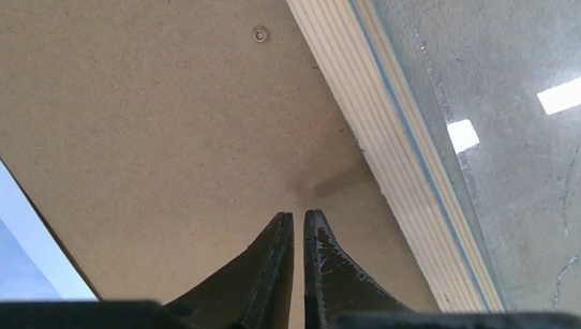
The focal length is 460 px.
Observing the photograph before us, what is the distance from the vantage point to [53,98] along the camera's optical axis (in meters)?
0.158

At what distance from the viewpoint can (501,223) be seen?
159 mm

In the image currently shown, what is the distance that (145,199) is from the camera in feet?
0.572

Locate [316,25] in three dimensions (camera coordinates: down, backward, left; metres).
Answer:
(-0.036, -0.119, -0.007)

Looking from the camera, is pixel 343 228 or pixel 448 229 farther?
pixel 343 228

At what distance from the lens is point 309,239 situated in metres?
0.117

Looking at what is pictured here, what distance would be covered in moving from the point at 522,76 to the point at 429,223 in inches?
2.12

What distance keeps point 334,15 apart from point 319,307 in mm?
74

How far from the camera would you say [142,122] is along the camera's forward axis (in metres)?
0.158

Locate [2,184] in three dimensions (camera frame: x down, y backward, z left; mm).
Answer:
(7, -180, 107)

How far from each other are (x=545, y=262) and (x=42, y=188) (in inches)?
7.43

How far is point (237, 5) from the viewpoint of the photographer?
0.134 meters

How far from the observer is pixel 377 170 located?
0.139 meters

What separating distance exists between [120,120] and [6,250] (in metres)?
0.085

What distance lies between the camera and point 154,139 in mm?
161

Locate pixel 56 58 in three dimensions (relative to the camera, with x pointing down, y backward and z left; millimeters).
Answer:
(-34, -151, 75)

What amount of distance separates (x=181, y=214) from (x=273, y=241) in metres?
0.073

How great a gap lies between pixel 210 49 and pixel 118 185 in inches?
2.56

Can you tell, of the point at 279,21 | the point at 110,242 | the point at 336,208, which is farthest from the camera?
the point at 110,242

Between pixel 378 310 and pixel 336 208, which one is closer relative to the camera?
pixel 378 310

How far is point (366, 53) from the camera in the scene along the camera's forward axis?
0.395ft

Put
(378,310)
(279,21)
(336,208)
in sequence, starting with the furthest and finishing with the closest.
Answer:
(336,208) → (279,21) → (378,310)

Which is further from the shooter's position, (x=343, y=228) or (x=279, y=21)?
(x=343, y=228)
